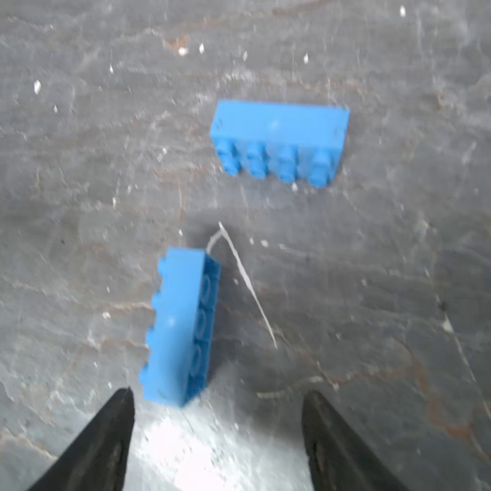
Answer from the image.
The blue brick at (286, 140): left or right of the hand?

Right

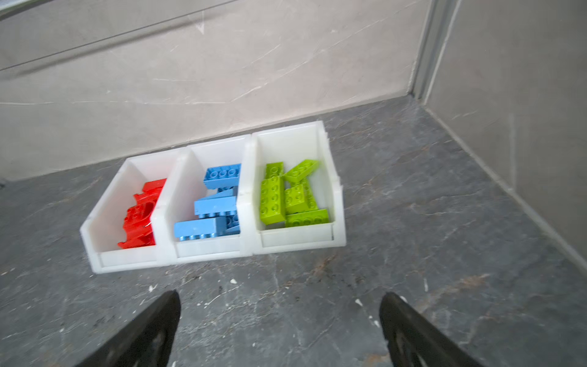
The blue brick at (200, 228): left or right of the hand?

Left

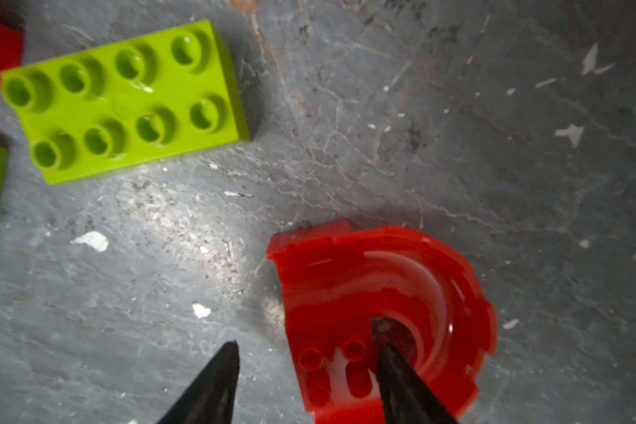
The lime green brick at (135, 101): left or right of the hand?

Left

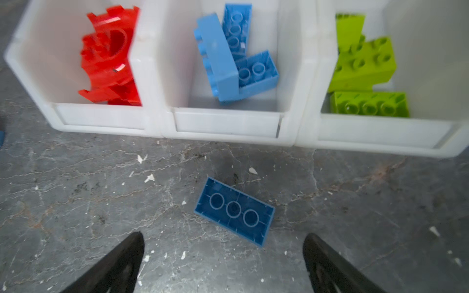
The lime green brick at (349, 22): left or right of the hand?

Right

